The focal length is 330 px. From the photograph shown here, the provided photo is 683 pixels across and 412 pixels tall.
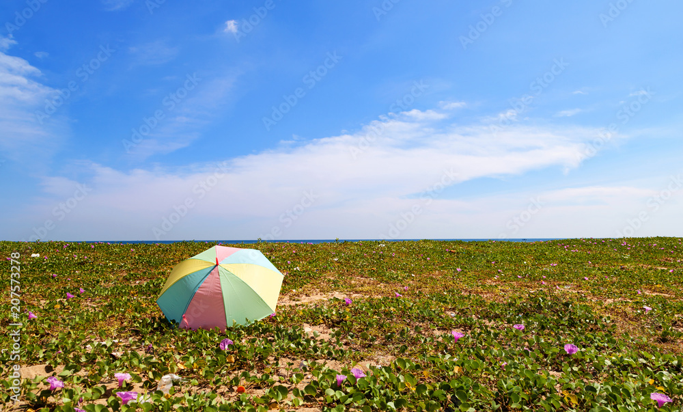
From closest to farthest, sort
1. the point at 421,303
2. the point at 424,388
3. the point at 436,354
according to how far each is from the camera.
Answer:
1. the point at 424,388
2. the point at 436,354
3. the point at 421,303

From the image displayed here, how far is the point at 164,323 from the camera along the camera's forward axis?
521 cm

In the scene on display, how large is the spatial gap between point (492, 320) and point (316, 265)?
21.0 ft

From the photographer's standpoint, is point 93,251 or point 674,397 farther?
point 93,251

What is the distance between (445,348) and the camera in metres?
4.85

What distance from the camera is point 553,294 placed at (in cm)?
776

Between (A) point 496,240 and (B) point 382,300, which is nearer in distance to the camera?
(B) point 382,300

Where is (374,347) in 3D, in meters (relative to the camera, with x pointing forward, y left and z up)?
(4.97, -0.50, -2.13)

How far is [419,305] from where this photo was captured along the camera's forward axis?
6.96m

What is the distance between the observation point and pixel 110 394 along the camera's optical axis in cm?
339

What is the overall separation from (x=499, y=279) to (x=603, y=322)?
4.43 metres

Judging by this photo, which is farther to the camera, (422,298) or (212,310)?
(422,298)

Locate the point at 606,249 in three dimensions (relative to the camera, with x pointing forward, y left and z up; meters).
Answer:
(15.51, -12.46, -2.05)

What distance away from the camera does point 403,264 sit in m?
12.3

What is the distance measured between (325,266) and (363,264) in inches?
58.7

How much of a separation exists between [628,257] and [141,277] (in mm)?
18589

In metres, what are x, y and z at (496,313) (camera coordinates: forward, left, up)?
(6.59, -3.10, -2.14)

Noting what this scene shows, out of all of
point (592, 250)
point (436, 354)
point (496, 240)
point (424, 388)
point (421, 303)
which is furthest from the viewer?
point (496, 240)

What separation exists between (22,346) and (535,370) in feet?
21.2

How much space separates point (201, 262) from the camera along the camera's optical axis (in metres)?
5.09

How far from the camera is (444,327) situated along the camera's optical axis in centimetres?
588

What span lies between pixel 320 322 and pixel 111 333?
331 centimetres

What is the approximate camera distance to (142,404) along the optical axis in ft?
10.00
